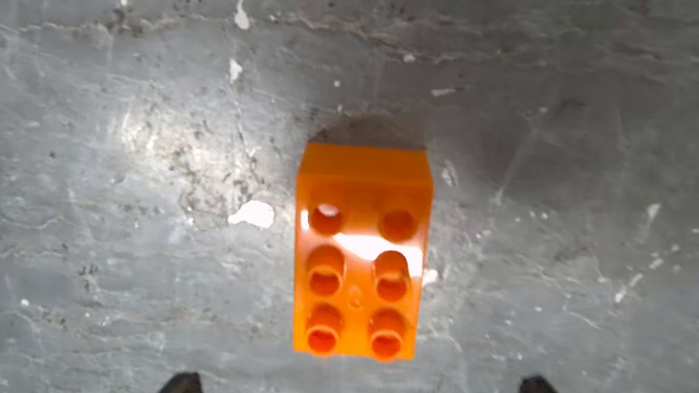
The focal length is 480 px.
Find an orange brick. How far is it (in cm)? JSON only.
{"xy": [364, 192], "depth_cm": 10.7}
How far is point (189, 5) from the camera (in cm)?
11.5
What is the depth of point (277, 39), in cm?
11.7
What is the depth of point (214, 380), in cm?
15.3
